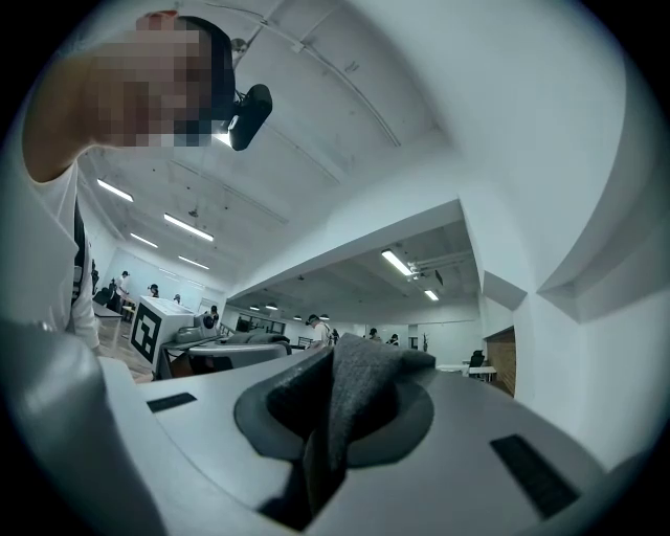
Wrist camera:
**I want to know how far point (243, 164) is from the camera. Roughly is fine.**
2.2 m

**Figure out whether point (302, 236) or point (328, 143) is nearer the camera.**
point (328, 143)

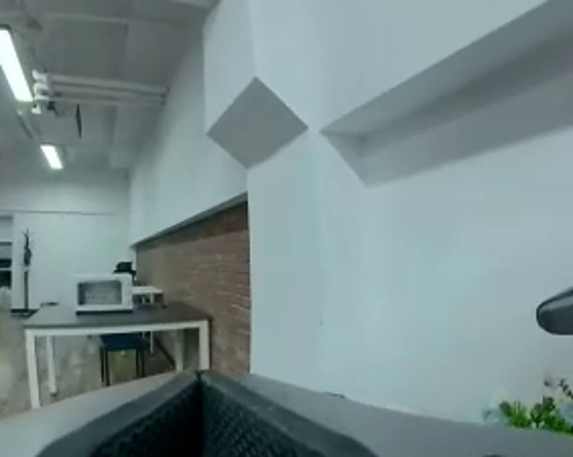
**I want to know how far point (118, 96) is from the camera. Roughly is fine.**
2.9 m

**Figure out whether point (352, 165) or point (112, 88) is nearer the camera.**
point (352, 165)

